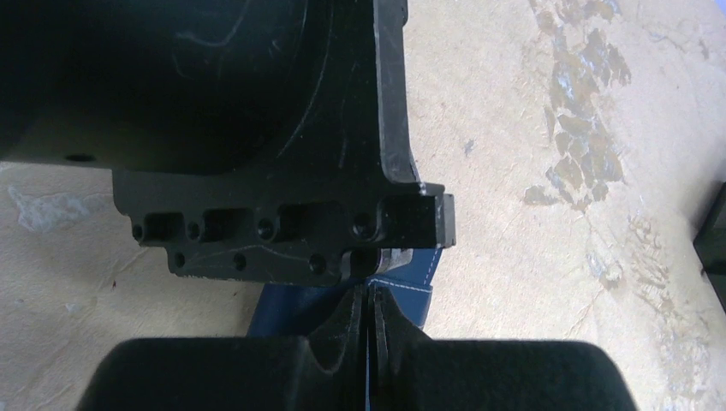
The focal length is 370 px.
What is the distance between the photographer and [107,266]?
119 mm

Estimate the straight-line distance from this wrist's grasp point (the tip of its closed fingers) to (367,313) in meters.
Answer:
0.039

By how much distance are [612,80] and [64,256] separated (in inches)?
12.79

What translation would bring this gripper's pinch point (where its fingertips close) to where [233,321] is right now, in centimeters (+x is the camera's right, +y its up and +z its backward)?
(-4.9, -1.5, 1.0)

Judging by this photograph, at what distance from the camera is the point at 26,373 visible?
0.110 m

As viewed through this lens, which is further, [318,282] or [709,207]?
[709,207]

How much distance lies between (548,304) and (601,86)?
0.156m

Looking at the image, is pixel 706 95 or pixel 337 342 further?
pixel 706 95

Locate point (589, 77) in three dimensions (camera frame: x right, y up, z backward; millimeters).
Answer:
(149, 90, -249)

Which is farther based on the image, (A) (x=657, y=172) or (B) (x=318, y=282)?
(A) (x=657, y=172)

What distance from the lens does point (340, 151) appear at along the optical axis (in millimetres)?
74

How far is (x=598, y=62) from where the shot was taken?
0.835ft

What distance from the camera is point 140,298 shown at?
124 mm

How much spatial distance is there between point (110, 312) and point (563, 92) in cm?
26.2

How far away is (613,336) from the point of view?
0.267 m

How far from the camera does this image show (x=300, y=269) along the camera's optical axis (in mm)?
81

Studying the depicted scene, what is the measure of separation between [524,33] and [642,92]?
0.138 m

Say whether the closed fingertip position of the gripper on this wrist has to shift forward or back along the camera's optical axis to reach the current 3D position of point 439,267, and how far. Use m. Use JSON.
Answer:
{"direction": "forward", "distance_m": 0.039}

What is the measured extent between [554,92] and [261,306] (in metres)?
0.213

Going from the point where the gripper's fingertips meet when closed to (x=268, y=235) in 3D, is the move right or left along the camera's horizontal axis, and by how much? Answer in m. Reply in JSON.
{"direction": "left", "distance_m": 0.021}

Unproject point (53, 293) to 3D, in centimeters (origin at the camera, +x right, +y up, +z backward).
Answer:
(-9.7, -2.5, -11.2)

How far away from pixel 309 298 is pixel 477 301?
0.355 ft

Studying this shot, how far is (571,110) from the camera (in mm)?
240

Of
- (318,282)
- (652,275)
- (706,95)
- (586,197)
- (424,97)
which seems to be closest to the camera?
(318,282)

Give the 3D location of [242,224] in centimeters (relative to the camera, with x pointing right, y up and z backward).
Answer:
(-3.0, -0.3, -8.6)

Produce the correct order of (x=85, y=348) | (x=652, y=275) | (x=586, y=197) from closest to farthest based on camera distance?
(x=85, y=348) → (x=586, y=197) → (x=652, y=275)

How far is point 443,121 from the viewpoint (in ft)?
0.615
